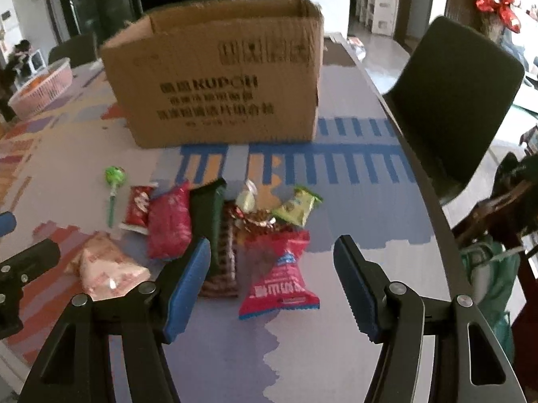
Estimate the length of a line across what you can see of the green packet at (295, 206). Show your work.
Actual size: about 3.8 cm
Endpoints: (285, 222), (308, 189)
Size in the image = sqrt((308 - 285)^2 + (222 - 189)^2) = 40 px
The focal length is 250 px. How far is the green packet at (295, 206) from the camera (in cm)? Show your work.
Depth = focal length * actual size / size in the image = 250 * 3.8 / 40 = 23.8 cm
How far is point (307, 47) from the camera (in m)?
0.20
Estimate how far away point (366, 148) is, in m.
0.29
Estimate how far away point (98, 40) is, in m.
1.39
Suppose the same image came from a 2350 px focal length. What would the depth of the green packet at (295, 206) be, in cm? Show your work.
Depth = focal length * actual size / size in the image = 2350 * 3.8 / 40 = 223.2 cm
